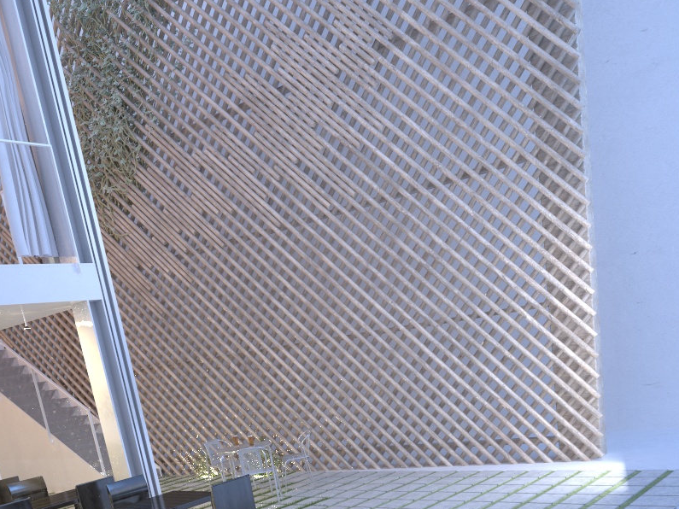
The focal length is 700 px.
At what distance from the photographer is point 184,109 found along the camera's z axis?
18.5 feet

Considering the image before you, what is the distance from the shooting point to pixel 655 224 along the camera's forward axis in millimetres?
4784

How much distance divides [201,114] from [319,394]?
2066mm

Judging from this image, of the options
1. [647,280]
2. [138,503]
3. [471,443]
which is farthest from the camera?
[647,280]

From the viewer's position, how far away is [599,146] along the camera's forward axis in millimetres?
5050

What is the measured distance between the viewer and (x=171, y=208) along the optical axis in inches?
227

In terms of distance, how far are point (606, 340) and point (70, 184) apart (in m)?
3.41

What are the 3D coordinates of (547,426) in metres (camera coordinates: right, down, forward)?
(1.22, 0.94, 4.07)

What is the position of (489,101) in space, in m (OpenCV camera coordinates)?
(0.81, -0.76, 4.38)

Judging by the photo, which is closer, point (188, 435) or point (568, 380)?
point (568, 380)

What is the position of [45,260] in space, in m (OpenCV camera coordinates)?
(-1.43, 0.04, 3.73)

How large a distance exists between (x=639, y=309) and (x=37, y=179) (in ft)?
11.8

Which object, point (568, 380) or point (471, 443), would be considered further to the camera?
point (471, 443)

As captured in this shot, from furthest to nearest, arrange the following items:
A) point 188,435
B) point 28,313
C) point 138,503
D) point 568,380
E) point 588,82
point 188,435 > point 588,82 > point 568,380 > point 28,313 > point 138,503

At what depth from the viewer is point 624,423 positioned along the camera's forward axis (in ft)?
15.7

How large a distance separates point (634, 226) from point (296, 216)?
7.15 feet

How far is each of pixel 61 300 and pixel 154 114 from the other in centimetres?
268

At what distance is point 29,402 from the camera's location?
6357 millimetres

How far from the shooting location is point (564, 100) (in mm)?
4212

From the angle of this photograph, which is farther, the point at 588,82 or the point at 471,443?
the point at 588,82

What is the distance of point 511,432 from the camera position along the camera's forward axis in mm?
4250

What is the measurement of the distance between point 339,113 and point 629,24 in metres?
2.28

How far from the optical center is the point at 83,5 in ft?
19.4
